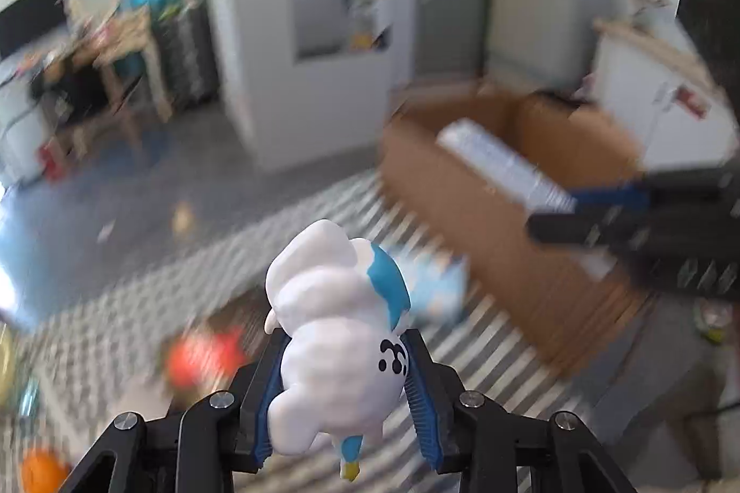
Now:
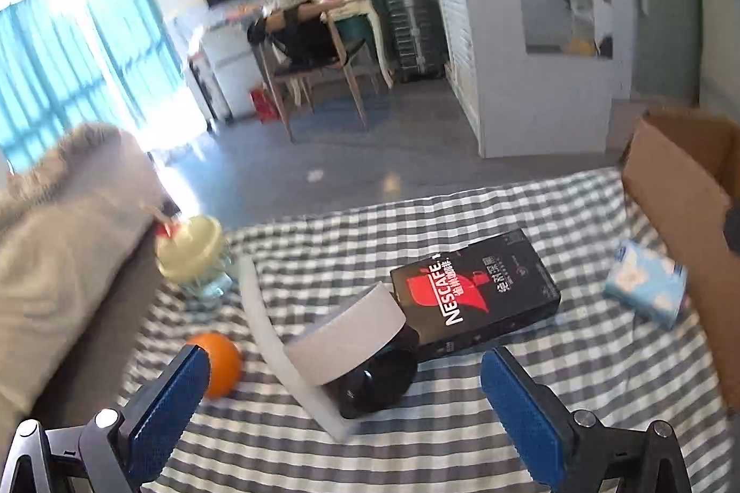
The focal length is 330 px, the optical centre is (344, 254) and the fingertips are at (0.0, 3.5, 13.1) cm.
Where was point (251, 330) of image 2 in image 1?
[66, 438]
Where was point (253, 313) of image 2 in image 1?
[62, 421]
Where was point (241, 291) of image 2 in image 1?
[46, 401]
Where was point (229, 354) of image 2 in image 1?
[53, 472]
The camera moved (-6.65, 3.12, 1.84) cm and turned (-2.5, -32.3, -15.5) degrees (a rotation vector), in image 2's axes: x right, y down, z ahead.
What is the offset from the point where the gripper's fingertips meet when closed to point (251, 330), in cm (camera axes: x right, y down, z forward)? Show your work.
In image 1: (66, 438)
Lens distortion: too large to triangulate
Depth by eye ≈ 28.6 cm
Right of the camera ≈ -8.5 cm
Down from the camera ≈ 7.0 cm
Offset = (right, down, depth) − fingertips = (-8.5, 7.0, 28.6) − (0.0, 3.5, 13.1) = (-8.5, 3.5, 15.5) cm
Would closing now pinch that exact spot? no
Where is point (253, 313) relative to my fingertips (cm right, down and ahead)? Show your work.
In image 1: (62, 421)
Lens distortion: too large to triangulate
Depth by eye ≈ 29.9 cm
Right of the camera ≈ -8.6 cm
Down from the camera ≈ 5.5 cm
Offset = (right, down, depth) − fingertips = (-8.6, 5.5, 29.9) − (0.0, 3.5, 13.1) = (-8.6, 2.0, 16.8) cm
Would closing now pinch that exact spot? no
